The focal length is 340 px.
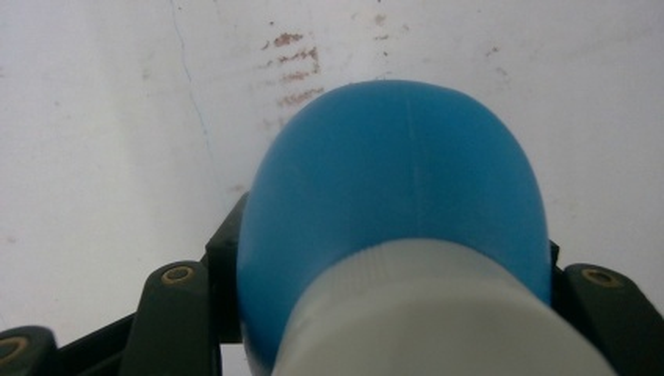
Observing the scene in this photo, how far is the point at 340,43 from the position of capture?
0.620 ft

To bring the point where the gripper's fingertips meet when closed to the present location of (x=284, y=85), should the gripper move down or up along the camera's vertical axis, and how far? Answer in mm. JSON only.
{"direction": "up", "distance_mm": 67}

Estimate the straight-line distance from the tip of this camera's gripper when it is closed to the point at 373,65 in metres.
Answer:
0.111

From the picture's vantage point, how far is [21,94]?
0.645 ft

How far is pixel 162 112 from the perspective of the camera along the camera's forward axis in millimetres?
198

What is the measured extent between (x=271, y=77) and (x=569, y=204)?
19.6cm

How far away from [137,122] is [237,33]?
3.12 inches

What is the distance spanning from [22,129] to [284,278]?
0.716 feet

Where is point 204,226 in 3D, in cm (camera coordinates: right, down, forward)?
(-8.0, 2.4, 21.4)

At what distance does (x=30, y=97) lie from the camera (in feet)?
0.646

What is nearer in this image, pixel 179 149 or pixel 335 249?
pixel 335 249

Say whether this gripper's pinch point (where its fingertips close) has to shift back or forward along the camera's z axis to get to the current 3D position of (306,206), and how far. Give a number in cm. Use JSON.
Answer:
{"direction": "back", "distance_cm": 3.2}

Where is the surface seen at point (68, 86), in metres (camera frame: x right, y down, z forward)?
(-0.153, -0.059, 0.195)

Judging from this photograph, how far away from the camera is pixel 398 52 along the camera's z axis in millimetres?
190

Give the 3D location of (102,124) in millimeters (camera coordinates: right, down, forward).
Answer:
(-136, -38, 200)

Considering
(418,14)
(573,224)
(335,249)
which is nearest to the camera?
(335,249)

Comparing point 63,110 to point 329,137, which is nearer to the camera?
point 329,137

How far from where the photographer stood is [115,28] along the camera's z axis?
0.617 ft

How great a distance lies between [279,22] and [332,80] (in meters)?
0.043

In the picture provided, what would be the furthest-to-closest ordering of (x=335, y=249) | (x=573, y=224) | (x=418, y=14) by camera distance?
1. (x=573, y=224)
2. (x=418, y=14)
3. (x=335, y=249)

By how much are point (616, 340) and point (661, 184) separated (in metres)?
0.207

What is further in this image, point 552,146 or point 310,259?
point 552,146

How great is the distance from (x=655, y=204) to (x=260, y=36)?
258mm

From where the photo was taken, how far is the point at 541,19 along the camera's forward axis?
7.32 inches

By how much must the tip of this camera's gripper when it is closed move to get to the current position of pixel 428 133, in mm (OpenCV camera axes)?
(15, -21, -28)

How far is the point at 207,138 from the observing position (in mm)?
201

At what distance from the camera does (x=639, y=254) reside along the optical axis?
0.217 metres
